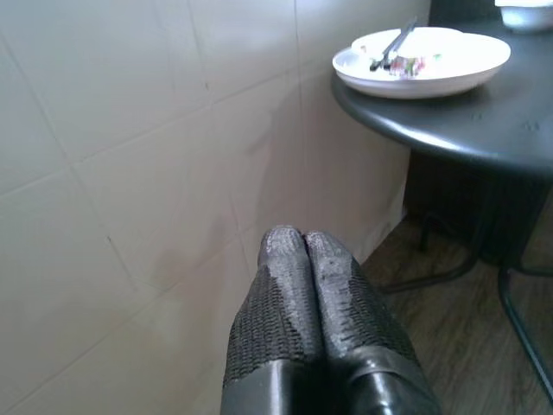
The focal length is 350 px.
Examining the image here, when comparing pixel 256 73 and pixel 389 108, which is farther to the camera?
pixel 256 73

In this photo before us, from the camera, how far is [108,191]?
40.5 centimetres

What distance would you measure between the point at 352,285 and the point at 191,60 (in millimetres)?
426

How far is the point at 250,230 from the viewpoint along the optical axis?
62.9 cm

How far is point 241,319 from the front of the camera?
0.212ft

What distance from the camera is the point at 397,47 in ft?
1.342

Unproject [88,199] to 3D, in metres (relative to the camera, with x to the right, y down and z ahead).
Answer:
(-0.213, -0.009, 0.391)

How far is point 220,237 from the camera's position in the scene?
577 millimetres

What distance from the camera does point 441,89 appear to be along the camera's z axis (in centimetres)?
40.1

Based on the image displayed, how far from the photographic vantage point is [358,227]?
1.000m

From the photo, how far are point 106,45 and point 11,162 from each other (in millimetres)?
144

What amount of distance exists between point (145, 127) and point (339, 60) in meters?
0.258

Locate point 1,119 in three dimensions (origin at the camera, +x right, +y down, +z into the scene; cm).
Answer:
(-24.4, -7.7, 30.8)

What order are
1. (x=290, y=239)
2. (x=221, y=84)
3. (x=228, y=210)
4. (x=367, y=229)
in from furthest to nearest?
(x=367, y=229) > (x=228, y=210) > (x=221, y=84) > (x=290, y=239)

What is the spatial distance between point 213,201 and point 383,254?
78.1 cm

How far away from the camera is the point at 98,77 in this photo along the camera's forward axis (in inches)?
13.99

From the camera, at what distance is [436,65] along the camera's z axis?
40.0 cm

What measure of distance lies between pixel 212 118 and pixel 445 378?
2.594ft

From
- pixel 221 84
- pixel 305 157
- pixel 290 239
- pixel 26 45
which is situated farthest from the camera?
pixel 305 157

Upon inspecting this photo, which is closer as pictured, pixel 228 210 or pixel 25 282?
pixel 25 282

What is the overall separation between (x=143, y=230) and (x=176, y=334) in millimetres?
212

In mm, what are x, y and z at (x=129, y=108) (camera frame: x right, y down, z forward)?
(-167, -109, 390)

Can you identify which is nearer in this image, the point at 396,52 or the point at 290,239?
the point at 290,239
